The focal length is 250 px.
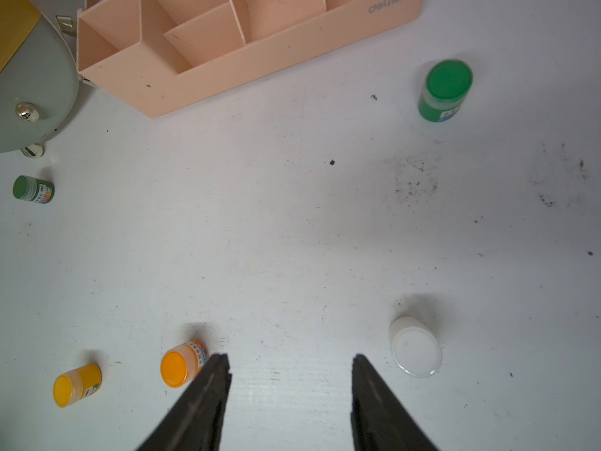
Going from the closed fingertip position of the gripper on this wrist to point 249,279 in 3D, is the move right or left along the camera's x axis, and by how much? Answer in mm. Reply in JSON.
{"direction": "left", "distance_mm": 48}

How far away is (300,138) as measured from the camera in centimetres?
26.7

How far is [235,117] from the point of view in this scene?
291mm

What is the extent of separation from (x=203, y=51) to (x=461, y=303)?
339 mm

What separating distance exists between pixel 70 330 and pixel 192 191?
25.0 cm

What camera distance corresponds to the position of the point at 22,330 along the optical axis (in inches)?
13.50

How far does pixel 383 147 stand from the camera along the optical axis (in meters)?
0.245

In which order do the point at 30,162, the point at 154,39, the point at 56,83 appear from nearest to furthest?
the point at 154,39, the point at 56,83, the point at 30,162

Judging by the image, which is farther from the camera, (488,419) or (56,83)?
(56,83)

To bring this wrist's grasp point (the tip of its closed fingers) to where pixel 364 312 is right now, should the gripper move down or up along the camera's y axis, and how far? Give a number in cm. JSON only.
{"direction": "down", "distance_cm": 2.3}

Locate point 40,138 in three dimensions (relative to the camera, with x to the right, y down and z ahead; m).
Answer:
(-0.388, -0.120, 0.346)

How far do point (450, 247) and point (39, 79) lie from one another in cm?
50.0

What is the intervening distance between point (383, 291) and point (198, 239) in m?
0.202

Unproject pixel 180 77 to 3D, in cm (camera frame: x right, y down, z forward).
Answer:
(-13.0, -14.8, 26.2)

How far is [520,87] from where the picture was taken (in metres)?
0.223

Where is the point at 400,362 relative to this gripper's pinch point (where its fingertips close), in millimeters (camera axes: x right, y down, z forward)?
(78, 42, 94)

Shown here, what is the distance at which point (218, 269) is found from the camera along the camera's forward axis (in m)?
0.273

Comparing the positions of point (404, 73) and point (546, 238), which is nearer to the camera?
point (546, 238)

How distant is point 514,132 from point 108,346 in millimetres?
473

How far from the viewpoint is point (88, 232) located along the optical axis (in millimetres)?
331

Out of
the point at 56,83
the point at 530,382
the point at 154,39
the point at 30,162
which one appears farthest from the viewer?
the point at 30,162

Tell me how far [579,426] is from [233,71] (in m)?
0.396

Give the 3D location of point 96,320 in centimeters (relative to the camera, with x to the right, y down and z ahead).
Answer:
(-26.6, 11.5, 30.9)

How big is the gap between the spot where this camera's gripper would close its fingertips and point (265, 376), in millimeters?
177

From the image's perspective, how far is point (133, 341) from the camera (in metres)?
0.291

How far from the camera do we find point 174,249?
291mm

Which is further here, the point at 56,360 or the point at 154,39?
the point at 56,360
